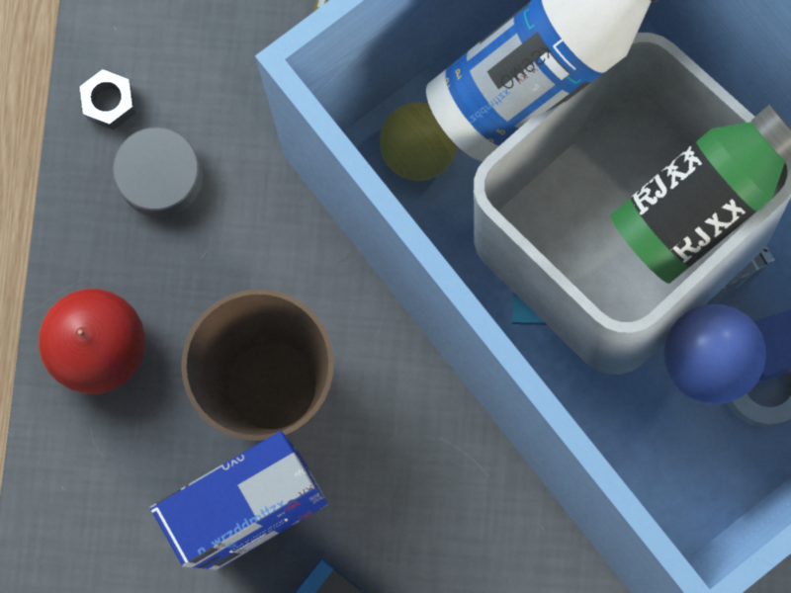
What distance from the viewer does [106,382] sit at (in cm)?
107.8

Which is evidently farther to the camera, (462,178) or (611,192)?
(462,178)

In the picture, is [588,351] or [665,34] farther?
[665,34]

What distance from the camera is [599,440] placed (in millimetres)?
1110

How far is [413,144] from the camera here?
109.4cm

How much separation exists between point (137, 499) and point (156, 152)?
8.85 inches

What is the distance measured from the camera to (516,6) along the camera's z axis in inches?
45.65

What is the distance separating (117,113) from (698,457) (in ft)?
1.442

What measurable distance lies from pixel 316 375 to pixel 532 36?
27.8cm

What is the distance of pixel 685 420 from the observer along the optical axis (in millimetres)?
1112

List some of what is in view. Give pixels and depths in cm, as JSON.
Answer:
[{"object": "cup", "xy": [257, 364], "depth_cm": 111.9}, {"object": "box", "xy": [239, 504], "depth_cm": 93.7}]

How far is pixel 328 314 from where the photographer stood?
1.128 metres

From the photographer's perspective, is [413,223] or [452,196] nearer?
[413,223]

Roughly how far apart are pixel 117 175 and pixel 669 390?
38.4cm

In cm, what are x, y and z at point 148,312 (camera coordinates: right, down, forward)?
(-16.1, 1.1, 113.0)

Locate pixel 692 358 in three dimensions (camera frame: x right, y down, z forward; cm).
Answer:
(16.4, 3.4, 95.4)

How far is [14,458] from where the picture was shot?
1115mm

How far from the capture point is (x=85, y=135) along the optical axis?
115.0 cm
